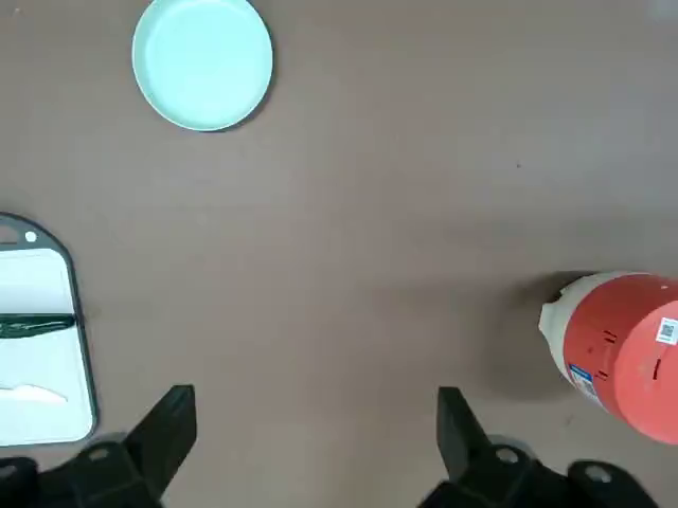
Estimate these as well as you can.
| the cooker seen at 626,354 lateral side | right |
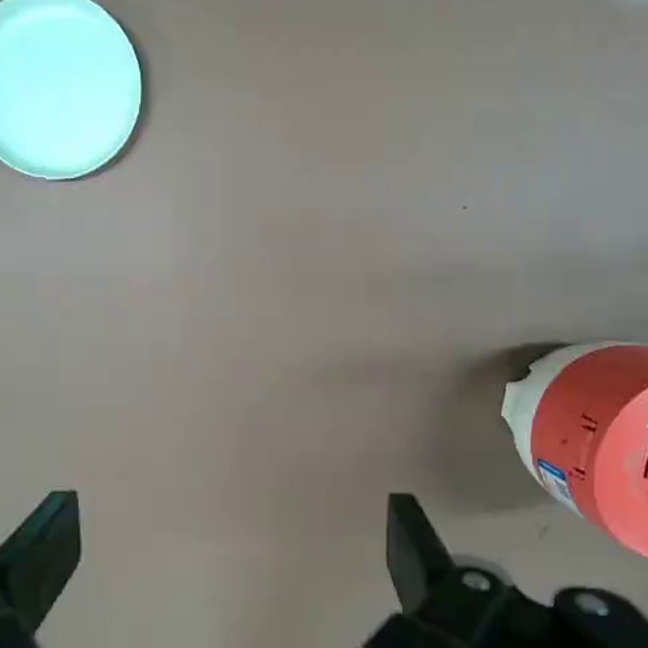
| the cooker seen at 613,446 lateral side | right |
